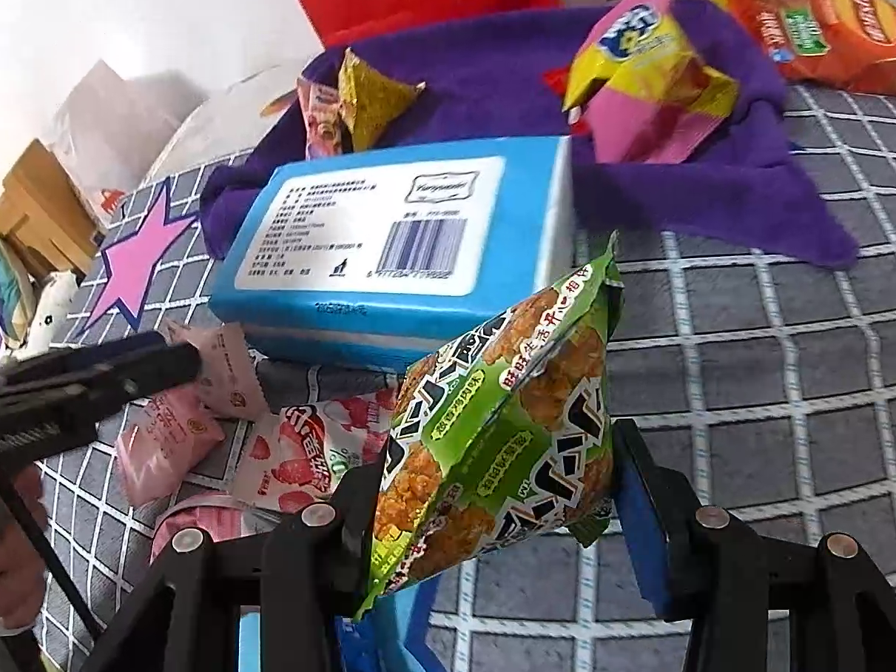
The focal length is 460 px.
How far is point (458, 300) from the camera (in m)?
0.143
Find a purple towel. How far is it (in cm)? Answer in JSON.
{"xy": [743, 191], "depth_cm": 17.9}
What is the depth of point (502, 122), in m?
0.276
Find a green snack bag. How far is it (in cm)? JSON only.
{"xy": [500, 451], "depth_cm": 7.6}
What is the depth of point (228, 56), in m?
0.453
